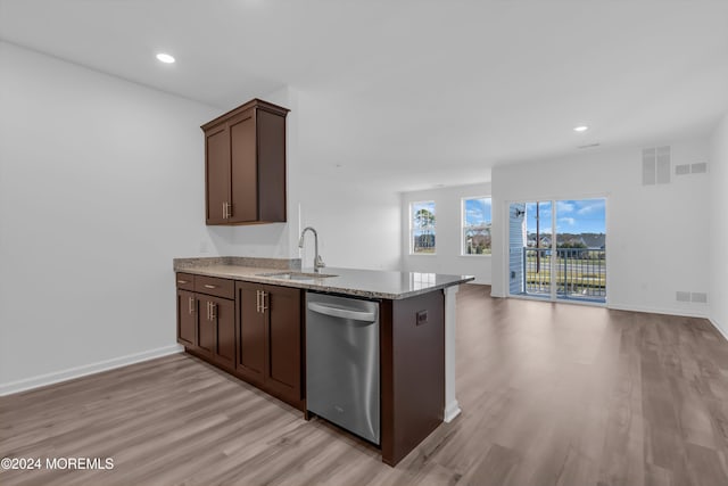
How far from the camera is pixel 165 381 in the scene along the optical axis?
279cm

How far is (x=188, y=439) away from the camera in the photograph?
1.97 m

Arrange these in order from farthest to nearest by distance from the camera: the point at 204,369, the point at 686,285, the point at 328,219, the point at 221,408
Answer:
the point at 328,219 → the point at 686,285 → the point at 204,369 → the point at 221,408

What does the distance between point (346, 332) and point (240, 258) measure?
2.32m

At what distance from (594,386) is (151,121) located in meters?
4.68

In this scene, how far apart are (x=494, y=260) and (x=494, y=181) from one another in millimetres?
1647

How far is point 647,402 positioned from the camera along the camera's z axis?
8.00 feet

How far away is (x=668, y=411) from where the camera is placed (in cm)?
231

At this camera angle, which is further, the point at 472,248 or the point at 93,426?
the point at 472,248

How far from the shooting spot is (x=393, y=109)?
3.90 m

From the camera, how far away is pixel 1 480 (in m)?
1.64

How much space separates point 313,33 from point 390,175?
18.2ft

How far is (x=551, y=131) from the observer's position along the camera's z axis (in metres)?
4.62

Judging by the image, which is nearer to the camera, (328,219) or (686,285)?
(686,285)

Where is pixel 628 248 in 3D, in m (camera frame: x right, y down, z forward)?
(4.43, 0.10, 5.57)

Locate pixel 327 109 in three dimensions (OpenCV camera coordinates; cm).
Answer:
(-43, -156, 389)

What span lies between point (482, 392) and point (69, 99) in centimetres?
421

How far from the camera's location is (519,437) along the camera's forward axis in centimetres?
201

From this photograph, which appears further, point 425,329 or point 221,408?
point 221,408

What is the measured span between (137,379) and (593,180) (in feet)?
23.1

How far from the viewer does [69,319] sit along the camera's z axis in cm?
284

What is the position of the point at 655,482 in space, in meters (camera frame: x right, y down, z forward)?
(1.44, 1.18, 1.64)

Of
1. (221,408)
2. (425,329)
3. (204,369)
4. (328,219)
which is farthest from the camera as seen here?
(328,219)
